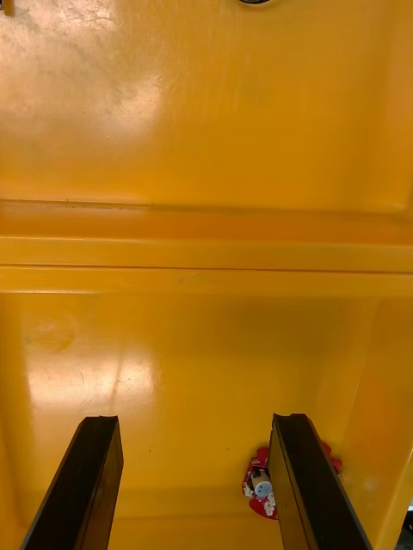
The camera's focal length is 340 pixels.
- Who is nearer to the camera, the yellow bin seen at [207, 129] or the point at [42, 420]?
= yellow bin seen at [207, 129]
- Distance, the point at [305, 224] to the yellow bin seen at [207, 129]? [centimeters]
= 8.5
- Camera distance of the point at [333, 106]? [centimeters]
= 21.0
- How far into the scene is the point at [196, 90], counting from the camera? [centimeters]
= 20.2
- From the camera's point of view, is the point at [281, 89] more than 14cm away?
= Yes
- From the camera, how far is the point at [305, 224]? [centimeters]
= 20.6
